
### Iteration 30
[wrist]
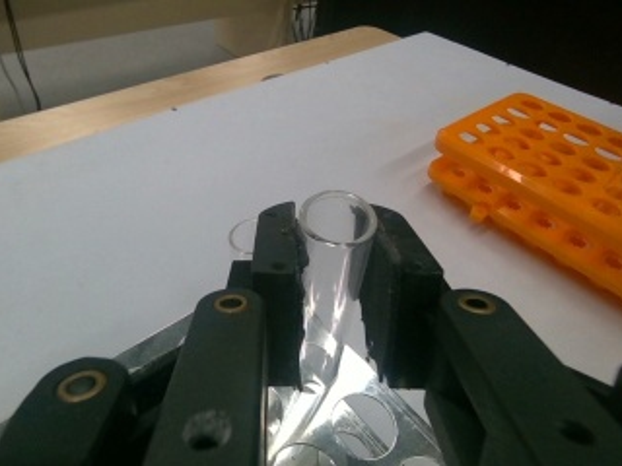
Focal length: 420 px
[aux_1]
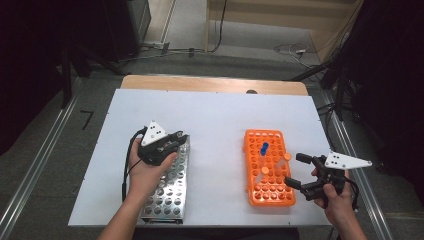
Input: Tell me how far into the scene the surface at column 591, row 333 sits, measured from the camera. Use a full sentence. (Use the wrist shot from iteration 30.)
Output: From the lens, the surface at column 591, row 333 is about 9.8 inches away.

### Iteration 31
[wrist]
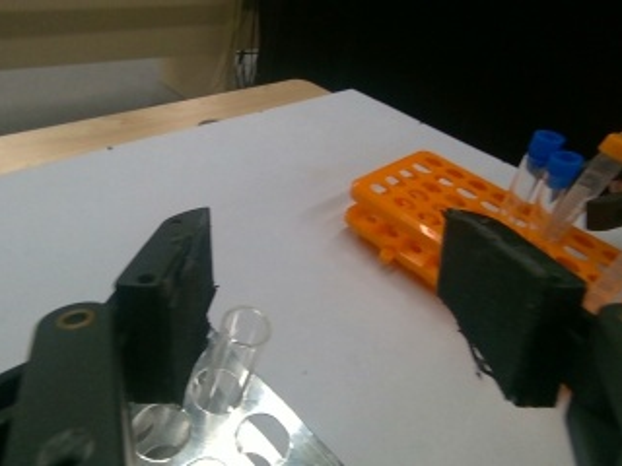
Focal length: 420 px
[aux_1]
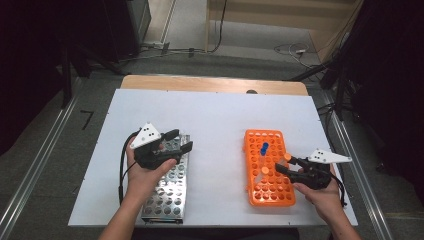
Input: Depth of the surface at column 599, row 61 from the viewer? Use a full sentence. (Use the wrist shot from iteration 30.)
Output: Measured from the camera, the surface at column 599, row 61 is 38.8 inches away.
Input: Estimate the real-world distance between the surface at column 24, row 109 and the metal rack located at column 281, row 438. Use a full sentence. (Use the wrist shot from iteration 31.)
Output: The distance separating the surface at column 24, row 109 and the metal rack located at column 281, row 438 is roughly 77.3 inches.
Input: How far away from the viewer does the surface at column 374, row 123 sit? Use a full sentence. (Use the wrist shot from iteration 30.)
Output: The camera's distance to the surface at column 374, row 123 comes out to 15.7 inches.
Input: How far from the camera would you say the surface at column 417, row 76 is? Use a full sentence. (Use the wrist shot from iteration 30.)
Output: The camera's distance to the surface at column 417, row 76 comes out to 19.0 inches.
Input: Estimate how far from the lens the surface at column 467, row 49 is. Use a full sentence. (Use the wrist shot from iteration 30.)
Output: The range from the camera to the surface at column 467, row 49 is 21.8 inches.
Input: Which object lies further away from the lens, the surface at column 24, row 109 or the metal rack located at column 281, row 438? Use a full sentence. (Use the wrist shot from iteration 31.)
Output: Looking at the surface at column 24, row 109 and the metal rack located at column 281, row 438, the one further back is the surface at column 24, row 109.
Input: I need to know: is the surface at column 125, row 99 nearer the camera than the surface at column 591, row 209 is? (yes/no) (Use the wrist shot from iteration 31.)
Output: No
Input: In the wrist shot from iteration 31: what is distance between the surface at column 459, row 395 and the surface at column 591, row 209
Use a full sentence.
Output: The segment joining the surface at column 459, row 395 and the surface at column 591, row 209 has a length of 6.2 inches.
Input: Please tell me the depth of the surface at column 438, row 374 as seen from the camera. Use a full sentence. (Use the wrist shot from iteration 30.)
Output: The depth at the surface at column 438, row 374 is 3.1 inches.
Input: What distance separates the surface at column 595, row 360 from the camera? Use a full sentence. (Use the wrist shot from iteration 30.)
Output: The distance between the lens and the surface at column 595, row 360 is 9.3 inches.
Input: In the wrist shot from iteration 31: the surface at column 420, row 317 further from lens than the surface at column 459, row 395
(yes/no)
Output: Yes
